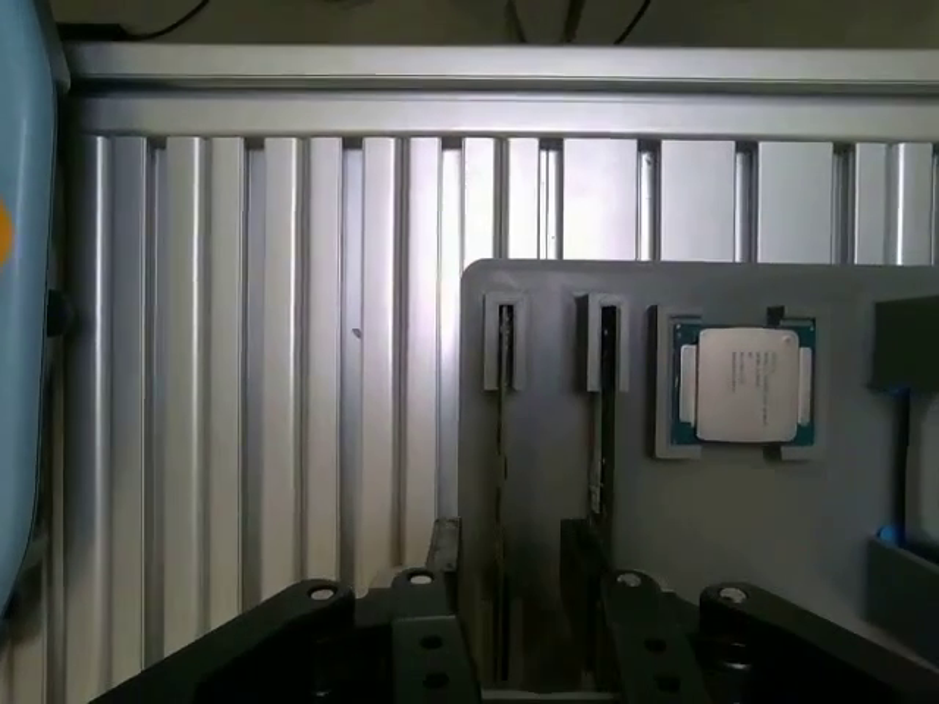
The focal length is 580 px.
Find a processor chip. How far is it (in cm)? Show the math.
Pixel: (748, 365)
Opposite edges: (747, 327), (747, 442)
Span in pixels = 442 - 327 = 115 px
Physical span ≈ 4.2 cm
Distance = focal length × physical span / span in pixels = 580 × 4.2 / 115 = 21.2 cm
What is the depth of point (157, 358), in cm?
23.7
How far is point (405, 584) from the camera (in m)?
0.104
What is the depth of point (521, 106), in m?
0.234
